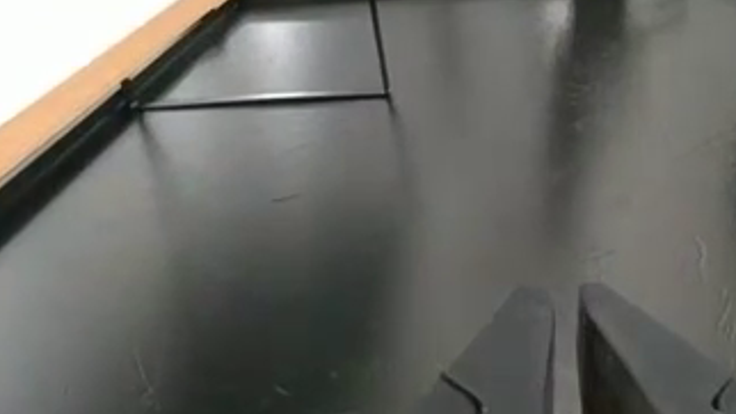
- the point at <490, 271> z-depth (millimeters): 352
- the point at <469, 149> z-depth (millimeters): 453
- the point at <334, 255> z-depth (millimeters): 391
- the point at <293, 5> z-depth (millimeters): 771
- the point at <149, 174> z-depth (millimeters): 510
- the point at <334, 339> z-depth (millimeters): 336
